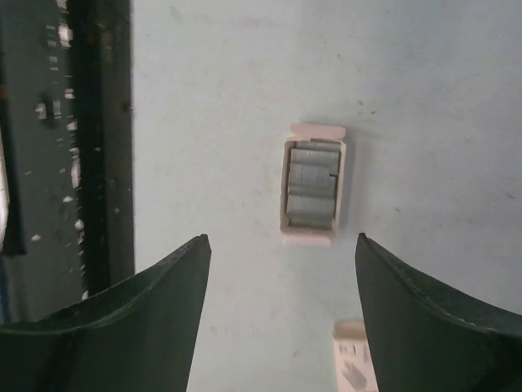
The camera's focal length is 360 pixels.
### Where is the white printed box at pixel (357, 388) left-right relative to the gripper fingers, and how far? Answer in centimetres. Reply in plain English.
The left/right displacement of the white printed box at pixel (357, 388) relative to the tool tip is 5.2 centimetres right.

